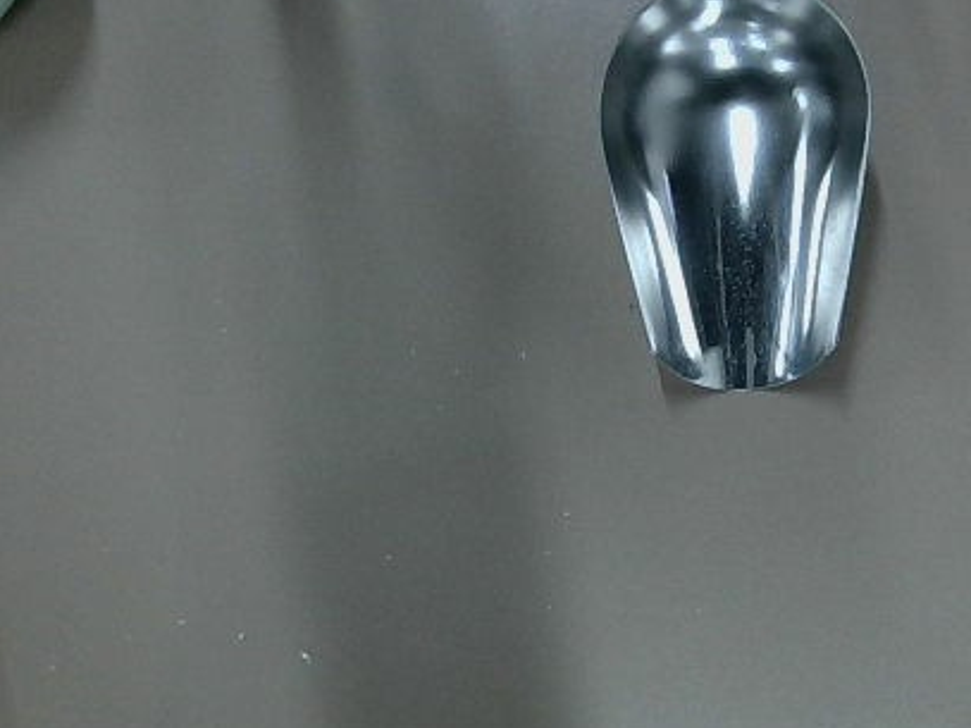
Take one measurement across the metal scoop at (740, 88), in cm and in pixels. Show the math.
Physical size ~ 9.3 cm
Endpoints: (604, 88), (867, 88)
Apparent size = 867 - 604 = 263 px
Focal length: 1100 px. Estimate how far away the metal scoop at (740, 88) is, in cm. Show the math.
Depth = focal length * physical size / apparent size = 1100 * 9.3 / 263 = 38.9 cm
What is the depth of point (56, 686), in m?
0.43
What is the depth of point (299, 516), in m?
0.43
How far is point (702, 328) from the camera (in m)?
0.40
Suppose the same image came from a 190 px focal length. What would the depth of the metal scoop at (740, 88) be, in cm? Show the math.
Depth = focal length * physical size / apparent size = 190 * 9.3 / 263 = 6.7 cm
